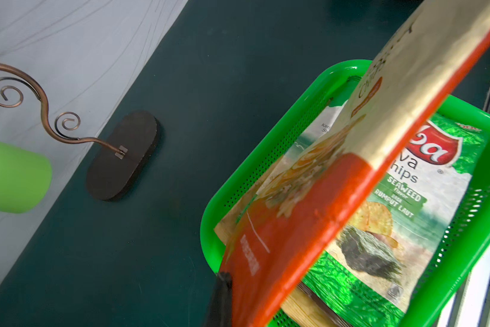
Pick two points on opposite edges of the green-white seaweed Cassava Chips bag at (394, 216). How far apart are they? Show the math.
Real size ~ 26.5 cm
Edges: (344, 319), (444, 117)
Size in the image = sqrt((444 - 344)**2 + (319 - 117)**2) = 225 px
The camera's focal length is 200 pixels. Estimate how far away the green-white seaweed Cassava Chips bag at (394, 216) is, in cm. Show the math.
Distance = focal length * real size / size in the image = 200 * 26.5 / 225 = 23.6 cm
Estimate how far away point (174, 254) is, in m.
0.380
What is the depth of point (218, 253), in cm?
27.5
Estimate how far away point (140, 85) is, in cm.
52.2
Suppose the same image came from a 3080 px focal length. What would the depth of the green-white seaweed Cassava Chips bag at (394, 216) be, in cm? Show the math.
Distance = focal length * real size / size in the image = 3080 * 26.5 / 225 = 362.8 cm
